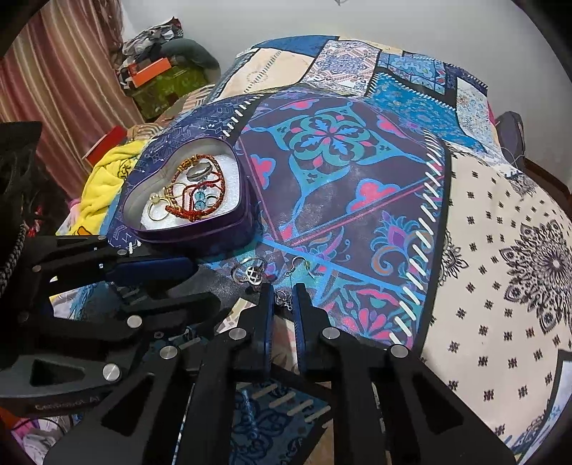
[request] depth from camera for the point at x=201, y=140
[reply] 0.158m
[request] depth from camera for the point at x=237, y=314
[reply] 0.123m
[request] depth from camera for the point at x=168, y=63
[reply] 1.000m
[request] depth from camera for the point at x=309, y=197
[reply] 0.155m
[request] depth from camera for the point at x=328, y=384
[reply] 0.092m
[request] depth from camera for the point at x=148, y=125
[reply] 0.804m
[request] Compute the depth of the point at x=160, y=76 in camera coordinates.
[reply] 1.033m
